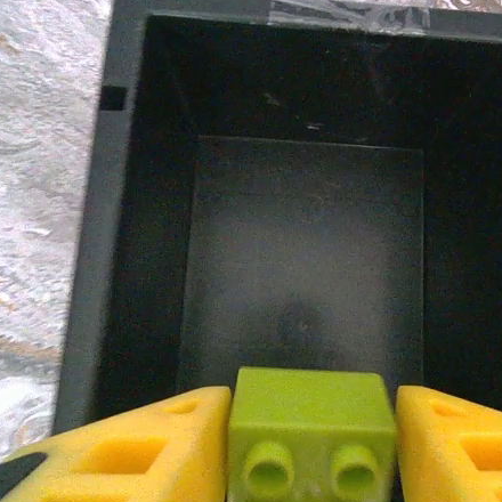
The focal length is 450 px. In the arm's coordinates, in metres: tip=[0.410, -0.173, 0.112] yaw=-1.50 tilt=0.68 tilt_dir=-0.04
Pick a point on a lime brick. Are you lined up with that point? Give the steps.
Lime brick: at (308, 405)
Where the gripper would land if it went straight down: (314, 412)
Gap right in the picture ≈ -0.002 m
Gap up in the picture ≈ 0.002 m
Picture right, in the arm's axes = (cos(yaw), sin(yaw)) = (cos(-1.50), sin(-1.50)) = (0.071, -0.997)
Picture up, in the arm's axes = (-sin(yaw), cos(yaw)) = (0.997, 0.071)
Move = gap right * picture right + gap up * picture up = -0.002 * (0.071, -0.997) + 0.002 * (0.997, 0.071) = (0.002, 0.002) m
Target = tip + move = (0.410, -0.173) + (0.002, 0.002) = (0.412, -0.171) m
Length of the move = sqrt(0.002^2 + 0.002^2) = 0.003 m
Lined up (within 0.02 m)? 0.003 < 0.02, so yes
